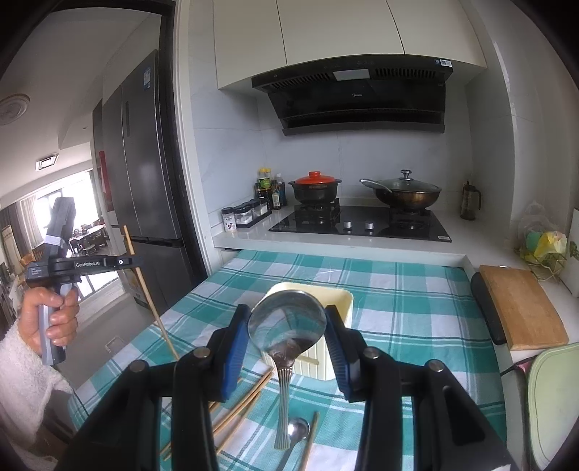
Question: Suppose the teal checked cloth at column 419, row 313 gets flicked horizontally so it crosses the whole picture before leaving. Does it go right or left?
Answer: left

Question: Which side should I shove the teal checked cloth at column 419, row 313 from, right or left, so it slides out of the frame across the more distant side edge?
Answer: right

